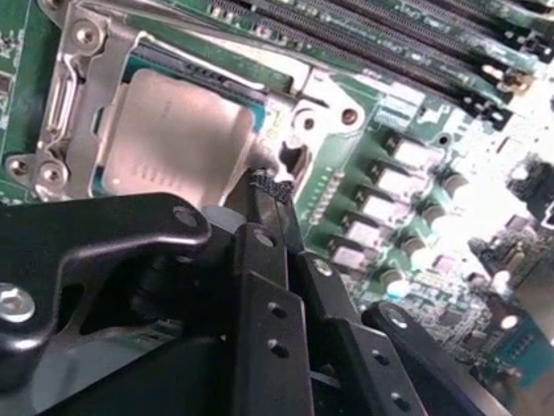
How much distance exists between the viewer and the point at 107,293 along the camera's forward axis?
10.0cm

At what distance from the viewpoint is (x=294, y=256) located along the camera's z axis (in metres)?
0.13

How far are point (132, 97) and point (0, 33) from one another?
1.73 inches

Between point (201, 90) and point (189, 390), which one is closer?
point (189, 390)

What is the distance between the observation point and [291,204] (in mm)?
158

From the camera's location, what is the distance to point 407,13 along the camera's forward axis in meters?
0.15

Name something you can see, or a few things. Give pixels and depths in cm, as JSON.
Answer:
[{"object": "cpu cover", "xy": [79, 80], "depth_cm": 15.3}]

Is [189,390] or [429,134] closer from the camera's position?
[189,390]

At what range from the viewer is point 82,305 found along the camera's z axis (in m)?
0.09

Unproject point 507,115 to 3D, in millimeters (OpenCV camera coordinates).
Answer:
(63, -25, 153)

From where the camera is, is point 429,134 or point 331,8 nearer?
point 331,8

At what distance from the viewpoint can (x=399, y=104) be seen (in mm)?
168

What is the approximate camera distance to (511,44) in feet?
0.51

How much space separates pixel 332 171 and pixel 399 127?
2.5 centimetres

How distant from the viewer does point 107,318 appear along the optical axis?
4.00 inches

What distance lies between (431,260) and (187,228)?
0.12 meters

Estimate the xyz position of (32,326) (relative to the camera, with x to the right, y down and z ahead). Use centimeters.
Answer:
(-3.3, 1.6, 6.7)

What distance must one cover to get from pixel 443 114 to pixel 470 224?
0.04 m
